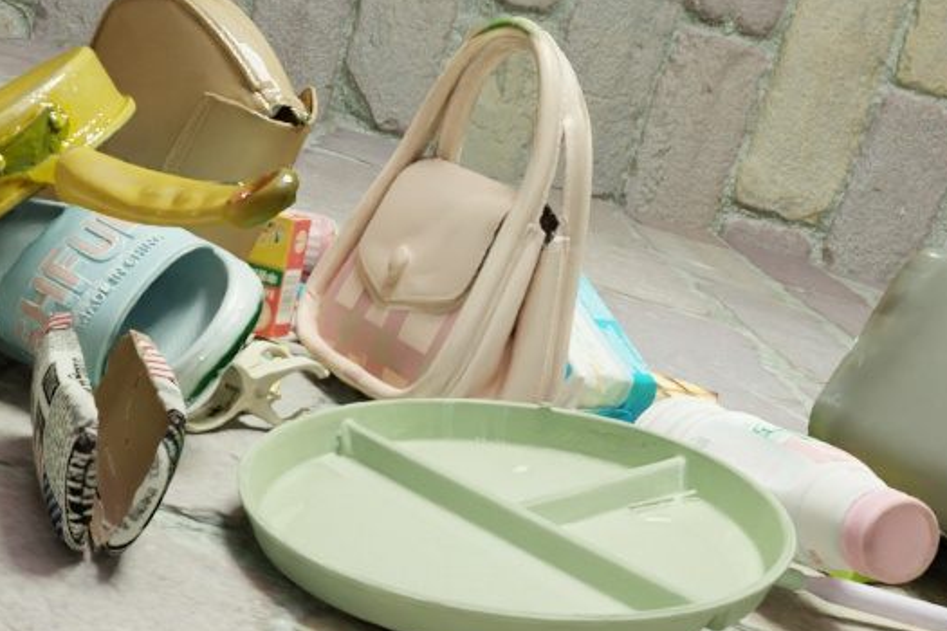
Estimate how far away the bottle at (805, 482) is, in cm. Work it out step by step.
Edge pixels: (659, 396), (924, 572)
Actual size ≈ 15.8 cm
Apparent size = sqrt((924 - 659)^2 + (572 - 396)^2) = 318 px
Focal length ≈ 1660 px
Distance = focal length * actual size / apparent size = 1660 * 15.8 / 318 = 82.5 cm
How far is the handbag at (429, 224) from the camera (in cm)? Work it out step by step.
Edge pixels: (507, 18), (507, 402)
Actual size ≈ 22.2 cm
Apparent size = 402 - 18 = 384 px
Distance = focal length * actual size / apparent size = 1660 * 22.2 / 384 = 96.0 cm
